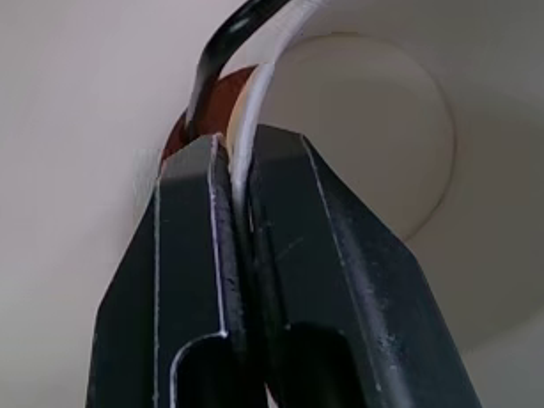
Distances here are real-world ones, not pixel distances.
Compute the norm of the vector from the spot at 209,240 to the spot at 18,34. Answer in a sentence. That's roughly 224 millimeters.
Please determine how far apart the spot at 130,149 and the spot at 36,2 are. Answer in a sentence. It's about 72 millimeters.
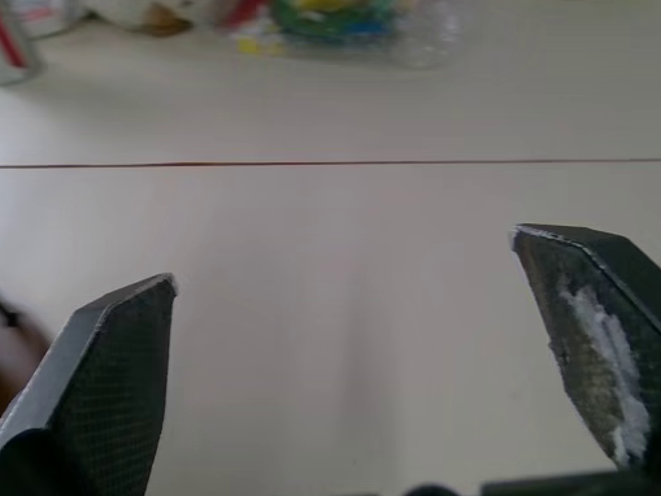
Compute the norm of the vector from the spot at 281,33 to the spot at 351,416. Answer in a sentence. That's roughly 323 millimeters.
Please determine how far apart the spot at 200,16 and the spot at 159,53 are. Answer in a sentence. It's about 49 millimeters.
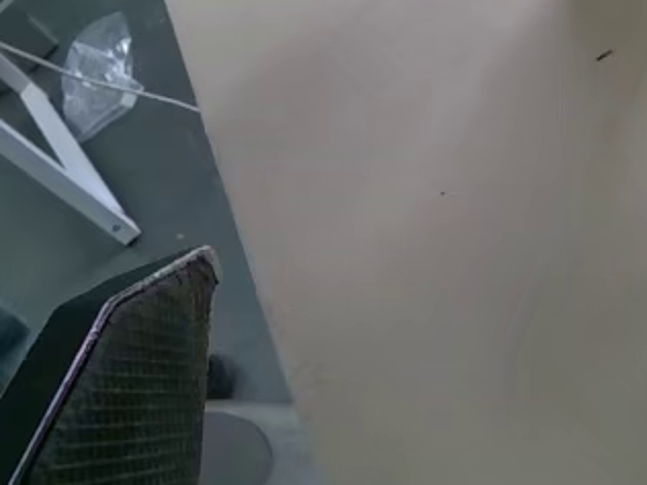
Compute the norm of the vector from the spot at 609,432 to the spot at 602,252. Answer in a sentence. That's roughly 60 millimeters.
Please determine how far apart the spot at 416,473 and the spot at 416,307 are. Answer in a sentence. It's about 57 millimeters.
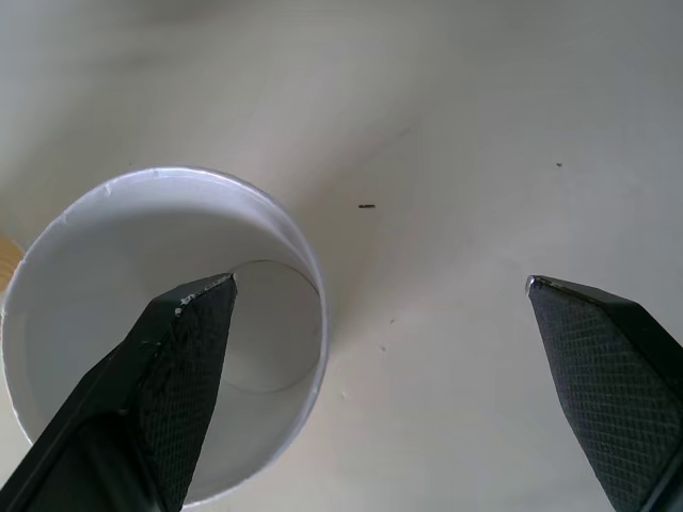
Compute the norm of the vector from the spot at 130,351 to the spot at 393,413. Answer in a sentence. That's roughly 126 millimeters.
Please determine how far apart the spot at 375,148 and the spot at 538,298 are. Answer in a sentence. It's about 106 millimeters.
